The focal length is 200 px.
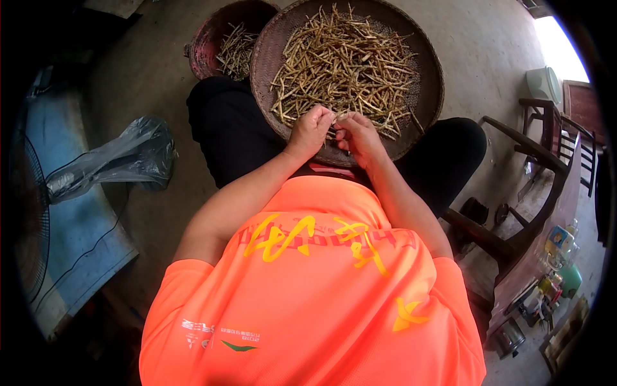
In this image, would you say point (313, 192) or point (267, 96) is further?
point (267, 96)

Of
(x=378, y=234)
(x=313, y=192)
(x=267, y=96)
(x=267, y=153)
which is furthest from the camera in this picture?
(x=267, y=96)

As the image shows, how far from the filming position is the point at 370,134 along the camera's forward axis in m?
0.347

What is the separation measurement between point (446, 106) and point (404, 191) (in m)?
0.686

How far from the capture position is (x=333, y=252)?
0.679 ft

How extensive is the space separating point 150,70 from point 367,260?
1.229m

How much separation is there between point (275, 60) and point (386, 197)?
1.386 feet

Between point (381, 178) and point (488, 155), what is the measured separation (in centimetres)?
89.9

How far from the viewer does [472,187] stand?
773 millimetres

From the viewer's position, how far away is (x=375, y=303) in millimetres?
153

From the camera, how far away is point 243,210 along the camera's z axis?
312mm

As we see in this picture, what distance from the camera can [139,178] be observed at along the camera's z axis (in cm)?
66.5

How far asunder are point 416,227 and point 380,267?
15.8 centimetres

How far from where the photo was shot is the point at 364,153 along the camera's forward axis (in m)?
0.362

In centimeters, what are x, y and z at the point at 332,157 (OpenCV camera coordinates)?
(5.2, -9.3, 46.1)

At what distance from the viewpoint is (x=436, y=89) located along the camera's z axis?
0.379 m

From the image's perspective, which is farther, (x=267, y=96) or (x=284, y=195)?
(x=267, y=96)

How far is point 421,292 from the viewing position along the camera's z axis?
0.603ft

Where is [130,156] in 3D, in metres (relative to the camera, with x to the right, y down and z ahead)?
(-0.849, -0.188, 0.624)

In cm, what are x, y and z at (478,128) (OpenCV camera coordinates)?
(35.8, -14.6, 28.7)

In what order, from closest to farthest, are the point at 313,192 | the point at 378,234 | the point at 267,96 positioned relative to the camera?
1. the point at 378,234
2. the point at 313,192
3. the point at 267,96

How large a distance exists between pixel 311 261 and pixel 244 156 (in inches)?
10.64
